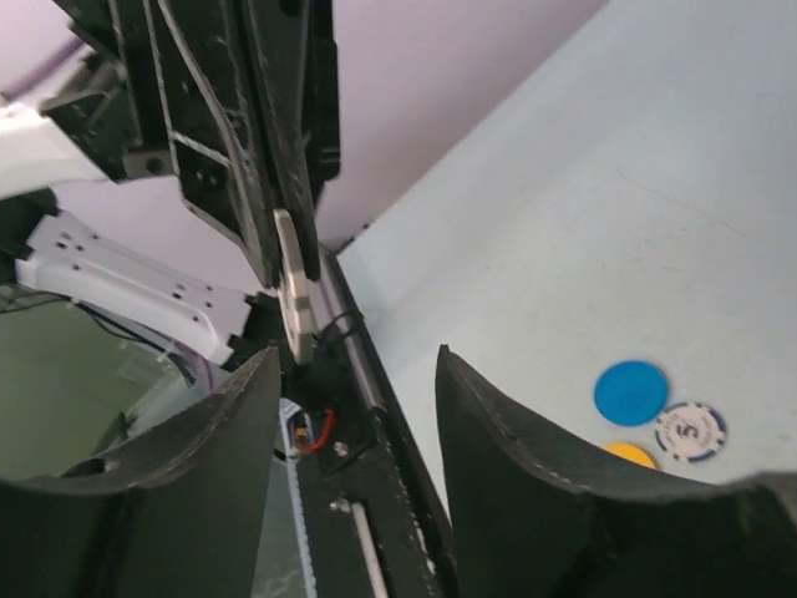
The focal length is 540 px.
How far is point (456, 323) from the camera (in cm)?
54.8
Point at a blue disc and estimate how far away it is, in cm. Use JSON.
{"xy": [630, 393], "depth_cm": 38.5}
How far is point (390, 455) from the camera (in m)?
0.508
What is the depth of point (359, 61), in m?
0.718
